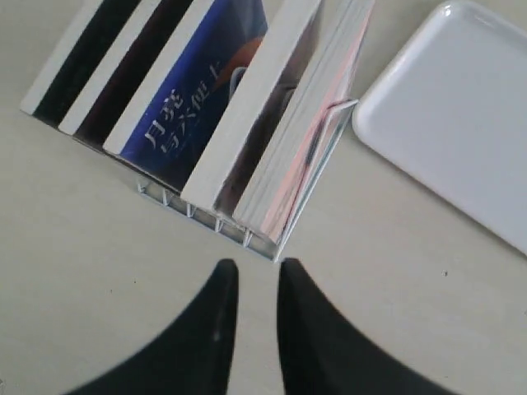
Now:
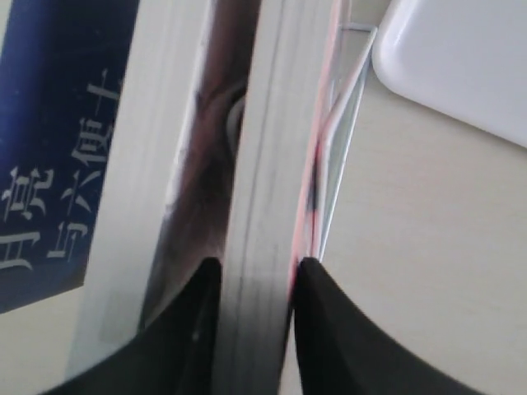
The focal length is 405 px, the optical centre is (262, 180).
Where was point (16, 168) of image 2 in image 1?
[174, 89]
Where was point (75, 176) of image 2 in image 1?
[187, 110]
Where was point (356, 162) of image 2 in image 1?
[327, 183]
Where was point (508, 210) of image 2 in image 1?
[421, 238]
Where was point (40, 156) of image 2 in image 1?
[182, 89]
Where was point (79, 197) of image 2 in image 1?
[183, 123]
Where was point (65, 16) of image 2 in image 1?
[215, 25]
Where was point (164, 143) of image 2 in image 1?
[269, 89]
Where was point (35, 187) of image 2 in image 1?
[174, 104]
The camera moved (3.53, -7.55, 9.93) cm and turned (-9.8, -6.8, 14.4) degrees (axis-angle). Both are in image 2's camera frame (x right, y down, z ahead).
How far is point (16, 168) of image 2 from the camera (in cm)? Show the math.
In image 1: (174, 89)
Lens distortion: small
Corrected for the turn = (174, 89) rotated by (9.8, 6.8, -14.4) degrees = (191, 36)
Shift in x = 191 - 16 = 175 px
Pixels from centre = 191 - 262 = -71 px
Depth = (focal length * move right - pixels from centre * move ahead) / shift = (405 * 3.53 - (-71) * 9.93) / 175 = (1429.65 - (-705.03)) / 175 = 2134.68 / 175 = 12.2 cm
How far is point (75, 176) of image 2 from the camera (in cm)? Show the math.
In image 1: (187, 110)
Lens distortion: small
Corrected for the turn = (187, 110) rotated by (9.8, 6.8, -14.4) degrees = (209, 54)
Shift in x = 209 - 75 = 134 px
Pixels from centre = 209 - 262 = -53 px
Depth = (focal length * move right - pixels from centre * move ahead) / shift = (405 * 3.53 - (-53) * 9.93) / 134 = (1429.65 - (-526.29)) / 134 = 1955.94 / 134 = 14.6 cm
